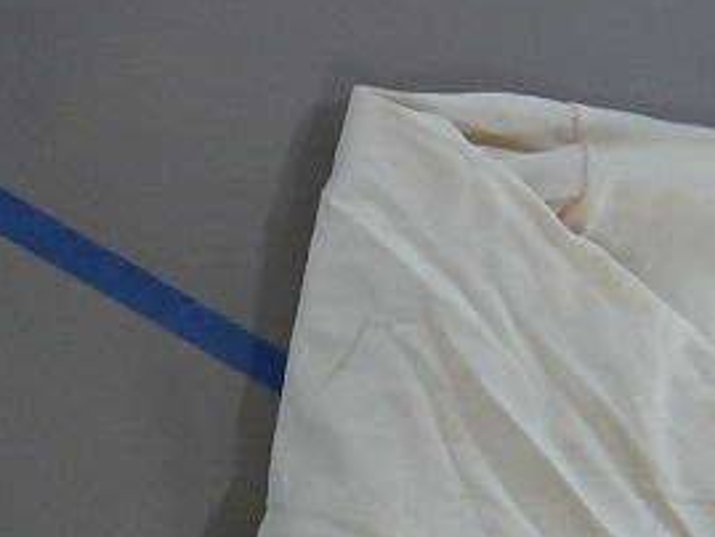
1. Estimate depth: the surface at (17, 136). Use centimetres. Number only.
30.3
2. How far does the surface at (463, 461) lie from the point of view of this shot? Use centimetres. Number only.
32.5
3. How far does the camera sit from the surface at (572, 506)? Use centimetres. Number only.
33.4
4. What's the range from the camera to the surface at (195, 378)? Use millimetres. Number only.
310
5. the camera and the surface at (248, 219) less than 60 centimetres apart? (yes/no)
yes
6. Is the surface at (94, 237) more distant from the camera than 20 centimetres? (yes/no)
yes
